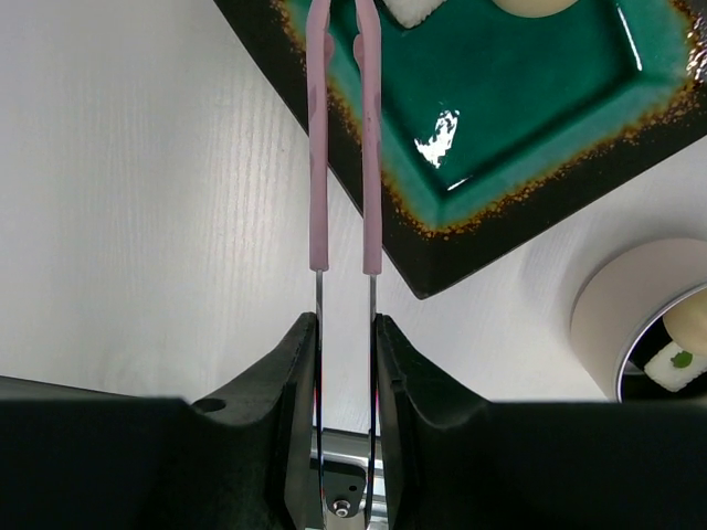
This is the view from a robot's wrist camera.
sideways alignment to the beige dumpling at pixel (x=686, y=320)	0.191 m to the right
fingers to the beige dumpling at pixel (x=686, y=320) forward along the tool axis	0.055 m
